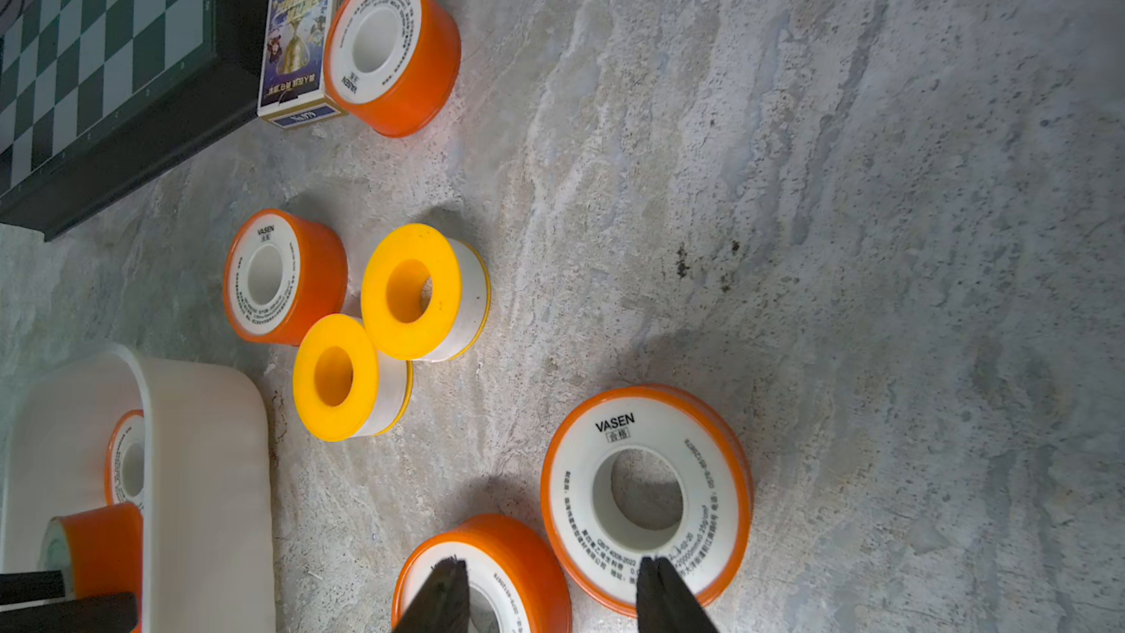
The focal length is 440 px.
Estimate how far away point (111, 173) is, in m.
0.332
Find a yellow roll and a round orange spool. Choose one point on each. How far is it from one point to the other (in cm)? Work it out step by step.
Yellow roll: at (332, 400), depth ≈ 21.5 cm
Round orange spool: at (393, 45), depth ≈ 22.1 cm
Difference across the image ≈ 16.8 cm
Depth difference = 22.1 - 21.5 = 0.6 cm
Total distance = √(difference across the image² + depth difference²) = √(16.8² + 0.6²) = 16.8 cm
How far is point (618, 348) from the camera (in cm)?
17.4
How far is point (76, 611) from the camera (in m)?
0.192
